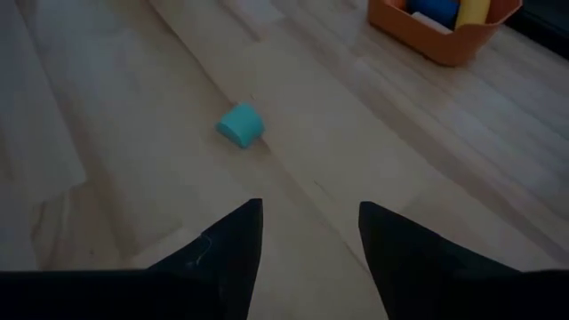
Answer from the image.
hand lateral shift for the light blue block at (x=240, y=125): 5.2 centimeters to the left
the light blue block at (x=240, y=125) approach depth from fingertips: 15.1 centimeters
